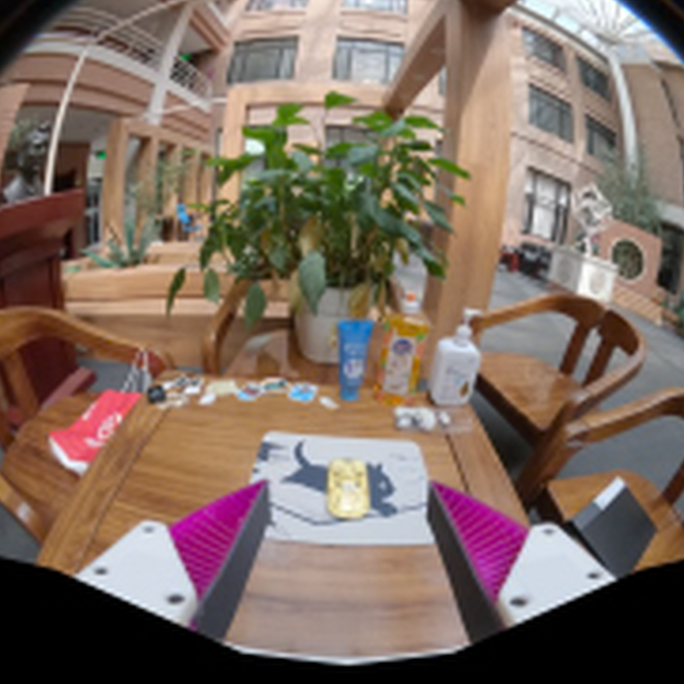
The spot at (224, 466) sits 44.5 centimeters from the camera.
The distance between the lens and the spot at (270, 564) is 30.6 centimeters.
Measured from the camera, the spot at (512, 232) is 611.1 centimeters away.
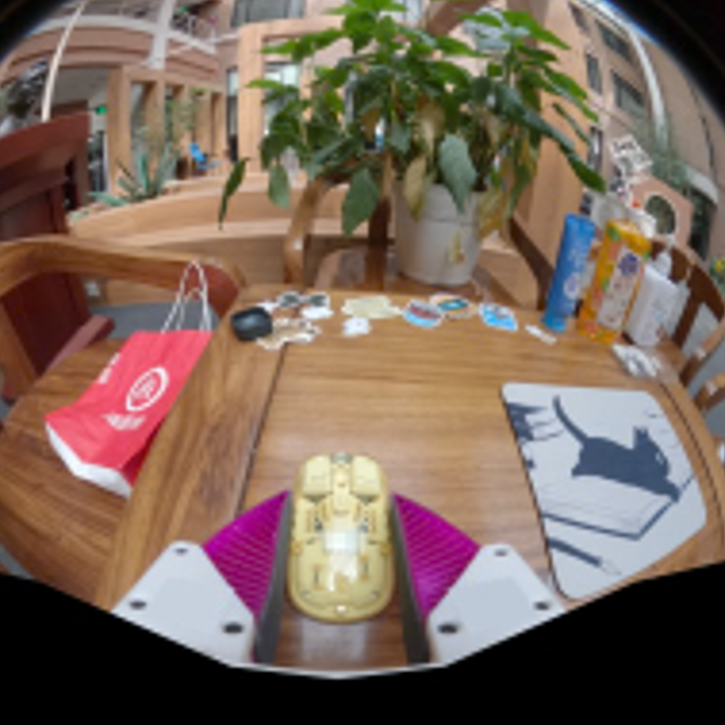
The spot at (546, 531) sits 18.1 centimeters from the camera.
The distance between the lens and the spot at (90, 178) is 396.2 centimeters.
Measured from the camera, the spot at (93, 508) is 30.0 centimeters away.
